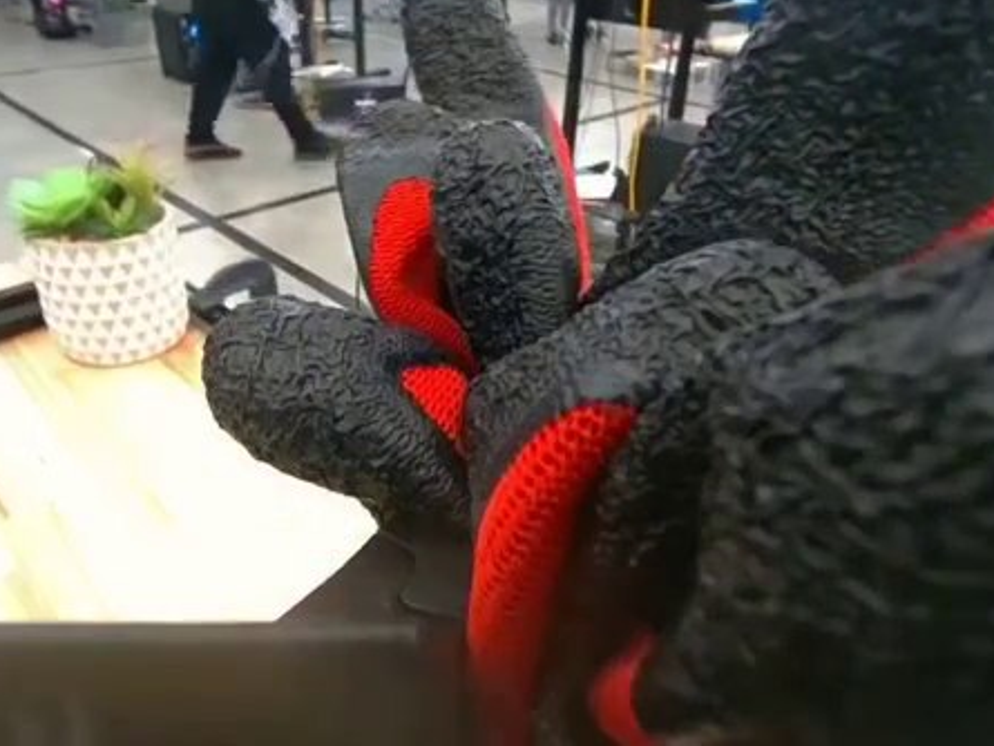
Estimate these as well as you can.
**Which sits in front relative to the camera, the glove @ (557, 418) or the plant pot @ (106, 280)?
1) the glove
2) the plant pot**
1

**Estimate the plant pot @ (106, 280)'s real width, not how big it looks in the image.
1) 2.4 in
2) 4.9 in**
2

